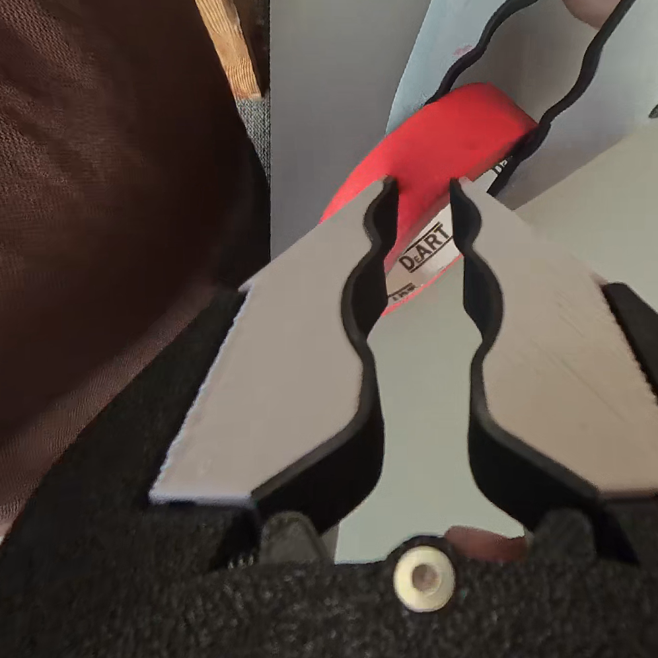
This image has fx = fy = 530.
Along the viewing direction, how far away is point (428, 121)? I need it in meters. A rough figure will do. around 0.14 m
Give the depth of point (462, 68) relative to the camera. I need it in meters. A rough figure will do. around 0.15 m
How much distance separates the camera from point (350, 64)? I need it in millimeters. around 242 mm
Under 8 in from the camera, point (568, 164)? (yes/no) yes
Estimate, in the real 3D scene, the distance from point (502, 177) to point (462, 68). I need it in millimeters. around 37 mm
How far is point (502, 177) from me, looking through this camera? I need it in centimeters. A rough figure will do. around 16 cm
